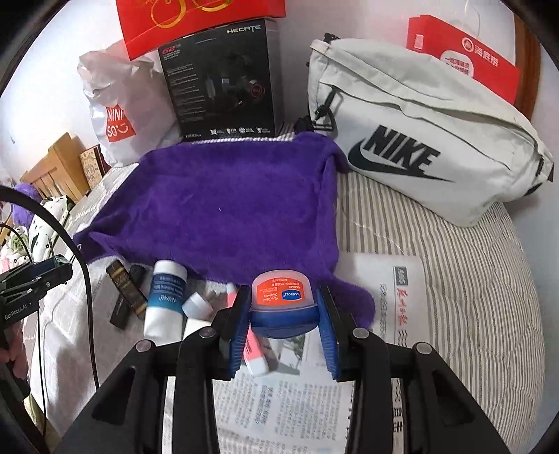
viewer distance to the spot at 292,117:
413 mm
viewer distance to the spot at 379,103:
204 mm
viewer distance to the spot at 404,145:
203 mm
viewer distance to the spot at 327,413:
121 mm
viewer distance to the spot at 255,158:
303 mm
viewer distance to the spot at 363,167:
265 mm
